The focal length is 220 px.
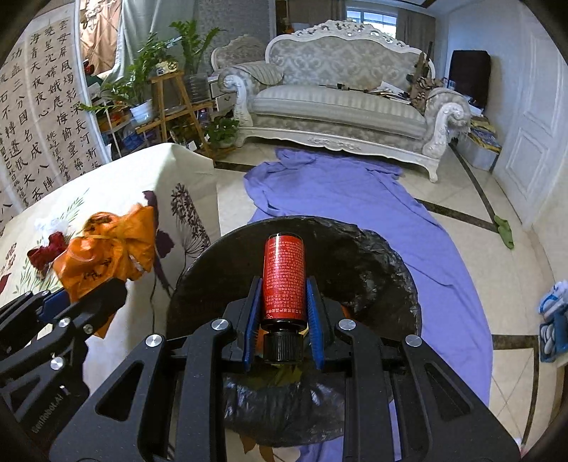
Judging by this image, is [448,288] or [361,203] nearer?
[448,288]

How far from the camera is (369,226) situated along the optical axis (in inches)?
40.80

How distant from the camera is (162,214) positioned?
0.842 feet

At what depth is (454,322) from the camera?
2.098ft

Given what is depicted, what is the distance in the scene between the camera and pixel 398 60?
1.294 meters

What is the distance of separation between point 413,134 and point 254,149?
3.995 feet

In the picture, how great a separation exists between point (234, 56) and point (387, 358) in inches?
141.96

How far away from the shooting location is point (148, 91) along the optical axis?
3.328 ft

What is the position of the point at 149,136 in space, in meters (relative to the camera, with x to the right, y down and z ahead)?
(-1.055, -0.731, 1.364)

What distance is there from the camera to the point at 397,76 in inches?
54.09

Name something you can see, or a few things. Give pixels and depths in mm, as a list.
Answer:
- black bag (373, 270): 260 mm
- ornate white sofa (341, 103): 1233 mm
- purple cloth (355, 192): 1221 mm
- red cylindrical bottle (284, 275): 108 mm

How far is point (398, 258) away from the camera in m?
0.237

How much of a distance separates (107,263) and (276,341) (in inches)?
3.92

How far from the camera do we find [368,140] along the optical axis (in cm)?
135.2

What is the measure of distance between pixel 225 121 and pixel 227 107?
1.138 metres

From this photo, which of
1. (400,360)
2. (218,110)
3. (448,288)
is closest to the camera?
(400,360)

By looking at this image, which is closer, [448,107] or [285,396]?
[285,396]

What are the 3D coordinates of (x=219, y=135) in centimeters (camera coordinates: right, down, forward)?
(-48.2, -69.0, 145.4)
